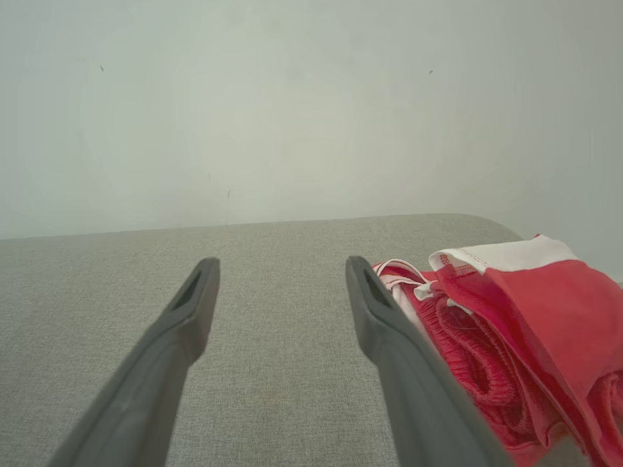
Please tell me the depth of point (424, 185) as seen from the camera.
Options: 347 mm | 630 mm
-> 630 mm
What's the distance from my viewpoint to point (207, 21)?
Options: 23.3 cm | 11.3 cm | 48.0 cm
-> 48.0 cm
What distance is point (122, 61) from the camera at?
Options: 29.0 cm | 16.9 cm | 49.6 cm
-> 49.6 cm
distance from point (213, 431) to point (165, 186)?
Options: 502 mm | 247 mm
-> 502 mm
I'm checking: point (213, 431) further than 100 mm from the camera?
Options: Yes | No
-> Yes
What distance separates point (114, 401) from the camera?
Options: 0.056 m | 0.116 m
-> 0.056 m
